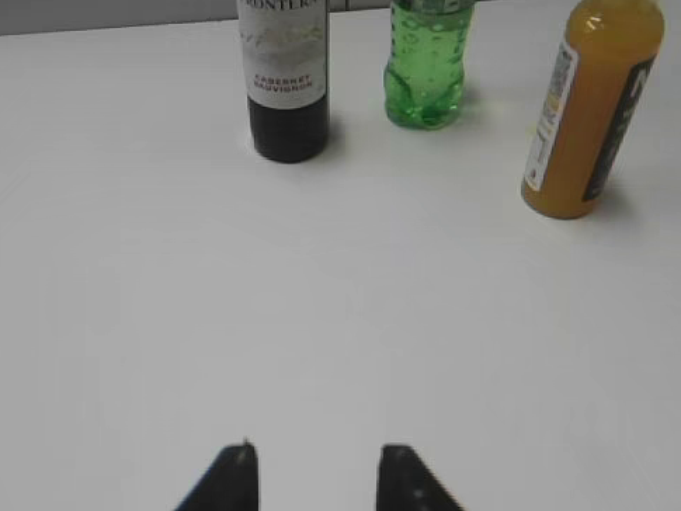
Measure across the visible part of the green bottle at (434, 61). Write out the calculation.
Actual span ≈ 5.8 cm
Opposite edges: (388, 57), (463, 65)
Apparent span = √((463 − 388)² + (65 − 57)²) = 75 px
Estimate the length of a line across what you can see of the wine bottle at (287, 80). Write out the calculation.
Actual span ≈ 6.0 cm
Opposite edges: (246, 80), (327, 80)
Apparent span = 327 − 246 = 81 px
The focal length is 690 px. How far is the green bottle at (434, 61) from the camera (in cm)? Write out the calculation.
Depth = focal length × actual span ÷ apparent span = 690 × 5.8 ÷ 75 = 53.4 cm
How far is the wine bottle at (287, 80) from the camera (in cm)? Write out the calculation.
Depth = focal length × actual span ÷ apparent span = 690 × 6.0 ÷ 81 = 51.1 cm
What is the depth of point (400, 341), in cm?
42.3
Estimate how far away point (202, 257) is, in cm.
48.2
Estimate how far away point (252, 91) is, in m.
0.512
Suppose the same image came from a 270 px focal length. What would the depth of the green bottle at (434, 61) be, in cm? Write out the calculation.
Depth = focal length × actual span ÷ apparent span = 270 × 5.8 ÷ 75 = 20.9 cm
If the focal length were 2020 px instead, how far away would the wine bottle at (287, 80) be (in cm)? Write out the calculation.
Depth = focal length × actual span ÷ apparent span = 2020 × 6.0 ÷ 81 = 149.6 cm
